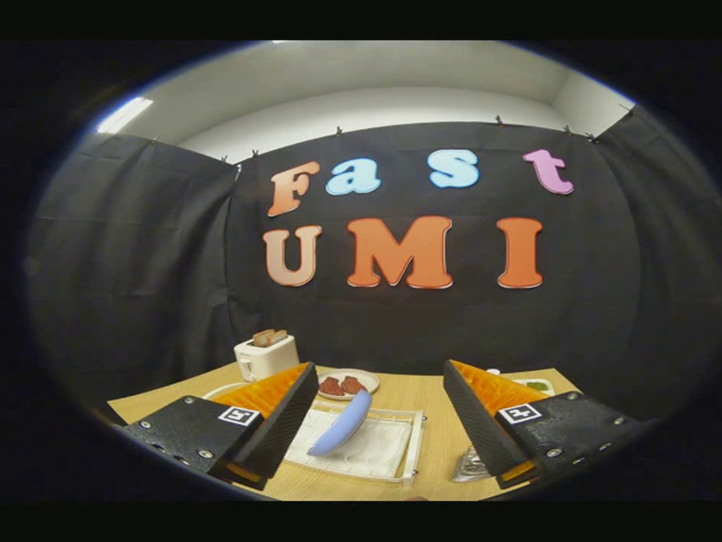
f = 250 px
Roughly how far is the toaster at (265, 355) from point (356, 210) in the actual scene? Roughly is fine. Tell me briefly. approx 591 mm
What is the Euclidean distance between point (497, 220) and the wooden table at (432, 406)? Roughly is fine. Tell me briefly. The distance is about 647 mm.
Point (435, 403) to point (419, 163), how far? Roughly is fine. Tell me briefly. That's roughly 851 mm.
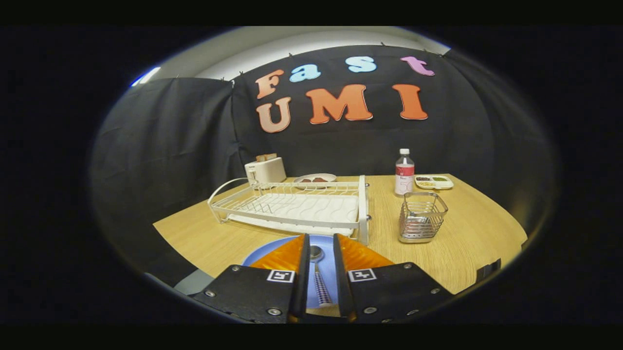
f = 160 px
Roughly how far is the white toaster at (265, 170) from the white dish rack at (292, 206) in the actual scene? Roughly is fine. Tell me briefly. approx 282 mm
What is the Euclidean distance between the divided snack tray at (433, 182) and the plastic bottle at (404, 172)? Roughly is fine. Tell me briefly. The distance is about 223 mm.
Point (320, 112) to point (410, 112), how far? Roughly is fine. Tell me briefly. That's roughly 462 mm.
